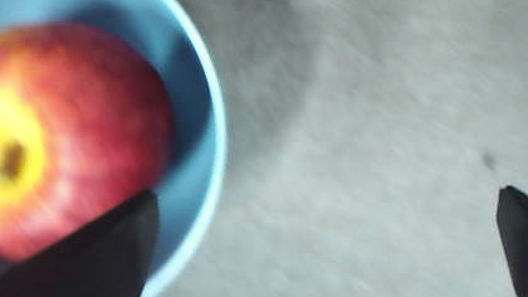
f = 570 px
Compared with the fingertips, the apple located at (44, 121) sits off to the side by 3.0 inches left.
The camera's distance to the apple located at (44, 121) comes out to 5.9 inches.
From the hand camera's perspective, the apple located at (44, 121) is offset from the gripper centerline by 0.2 inches up.
